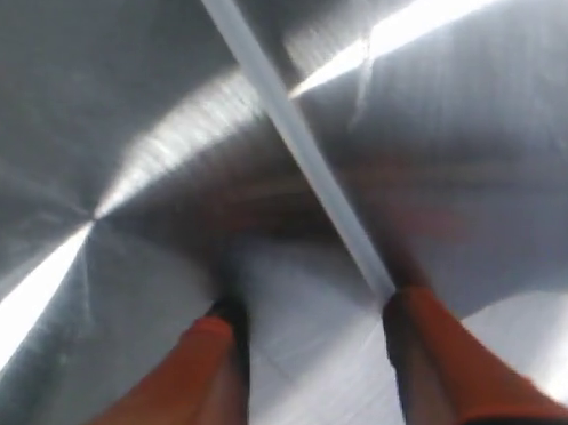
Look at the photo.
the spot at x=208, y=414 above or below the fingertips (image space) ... below
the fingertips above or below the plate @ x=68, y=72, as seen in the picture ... below
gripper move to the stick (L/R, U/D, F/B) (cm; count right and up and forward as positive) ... (-1.0, +5.1, +0.2)
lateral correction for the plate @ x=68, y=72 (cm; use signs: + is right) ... -4.6
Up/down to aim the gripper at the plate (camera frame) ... up
